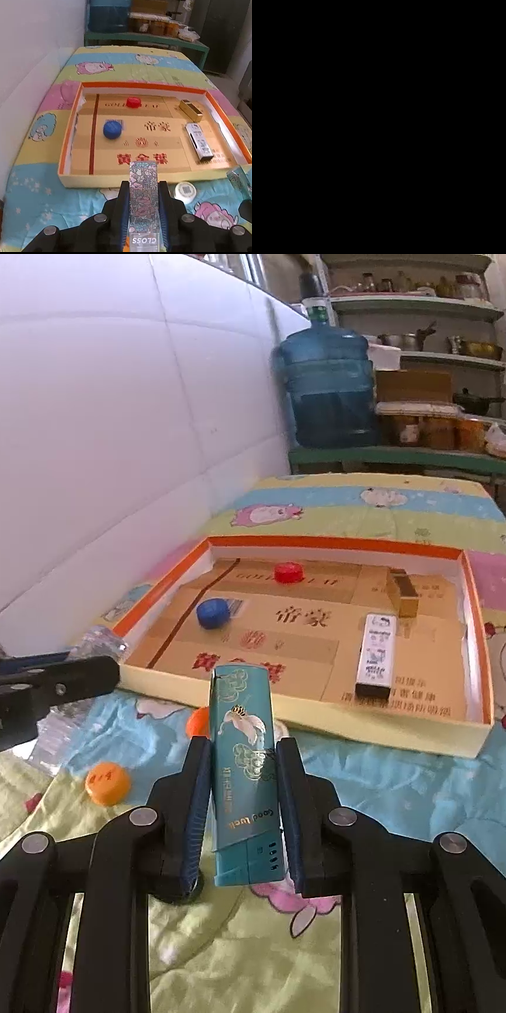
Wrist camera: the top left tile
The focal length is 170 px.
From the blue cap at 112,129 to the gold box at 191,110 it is seventeen centimetres.
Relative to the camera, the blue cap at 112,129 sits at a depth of twenty-six centimetres.
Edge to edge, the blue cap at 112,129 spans three centimetres.
